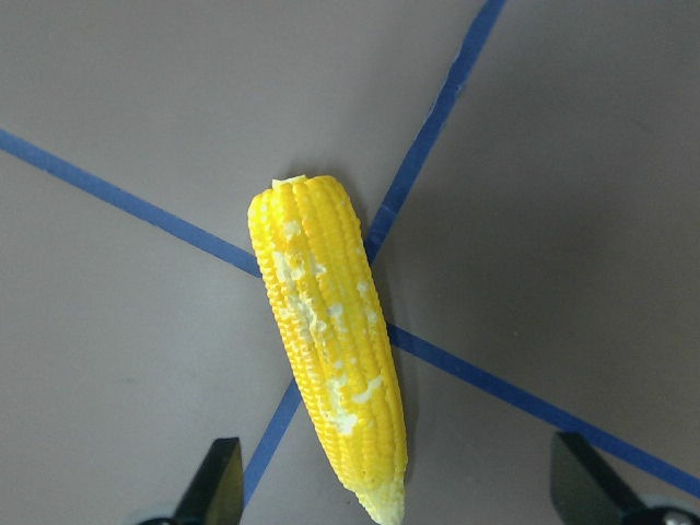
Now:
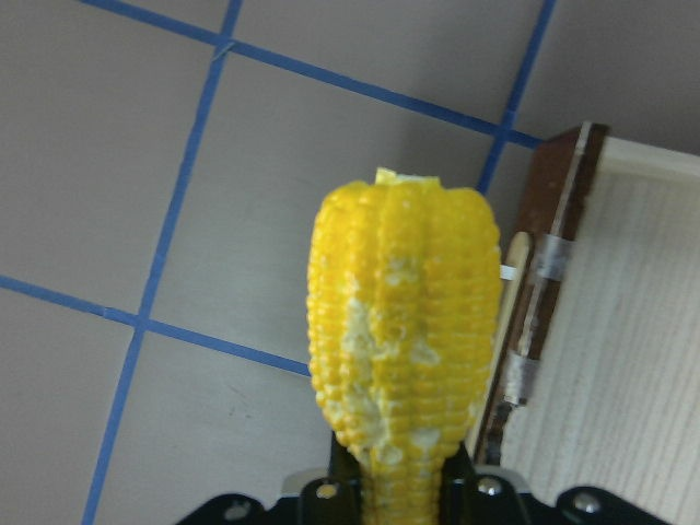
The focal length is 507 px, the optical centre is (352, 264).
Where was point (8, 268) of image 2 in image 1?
[145, 186]
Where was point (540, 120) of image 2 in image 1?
out of view
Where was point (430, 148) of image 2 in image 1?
out of view
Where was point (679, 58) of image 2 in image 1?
out of view
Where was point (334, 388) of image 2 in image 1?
moved
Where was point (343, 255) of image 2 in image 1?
moved
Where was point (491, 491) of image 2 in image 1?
on the gripper
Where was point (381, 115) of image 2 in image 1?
out of view
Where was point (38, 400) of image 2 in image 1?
[155, 398]
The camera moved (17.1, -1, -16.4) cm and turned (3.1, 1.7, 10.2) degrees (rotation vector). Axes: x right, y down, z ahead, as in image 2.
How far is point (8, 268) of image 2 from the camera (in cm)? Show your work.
Same point in image 1: (145, 186)
Lens distortion: small
Corrected for the turn = (145, 186) rotated by (-3.1, -1.7, -10.2) degrees = (120, 252)
Shift in x = 120 - 8 = 112 px
Pixels from centre = 120 - 352 = -232 px
Depth = (focal length × move right - pixels from centre × move ahead) / shift = (507 × 17.1 - (-232) × (-16.4)) / 112 = (8669.7 - 3804.8) / 112 = 4864.9 / 112 = 43.4 cm
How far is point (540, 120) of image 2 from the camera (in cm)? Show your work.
Same point in image 1: out of view, so can't triangulate
Depth ≈ 42.5 cm
